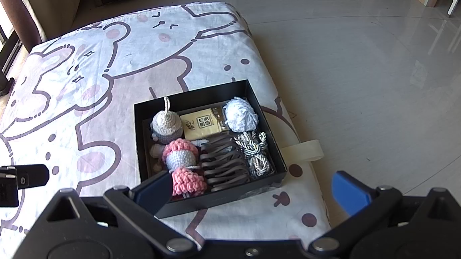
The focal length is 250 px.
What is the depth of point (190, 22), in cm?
64.6
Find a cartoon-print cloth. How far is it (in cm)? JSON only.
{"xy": [82, 81], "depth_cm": 49.3}
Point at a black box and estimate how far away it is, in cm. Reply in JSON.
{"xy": [139, 144], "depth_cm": 35.3}
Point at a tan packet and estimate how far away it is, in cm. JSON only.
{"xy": [203, 126], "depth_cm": 40.7}
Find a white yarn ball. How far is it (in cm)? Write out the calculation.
Pixel: (241, 117)
Edge pixels: (227, 125), (253, 108)
Size in pixels = sqrt((253 - 227)^2 + (125 - 108)^2) = 31 px
True size ≈ 5.0 cm
Depth = focal length * true size / size in pixels = 250 * 5.0 / 31 = 40.3 cm
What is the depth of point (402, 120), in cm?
70.3
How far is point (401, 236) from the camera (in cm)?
5.3
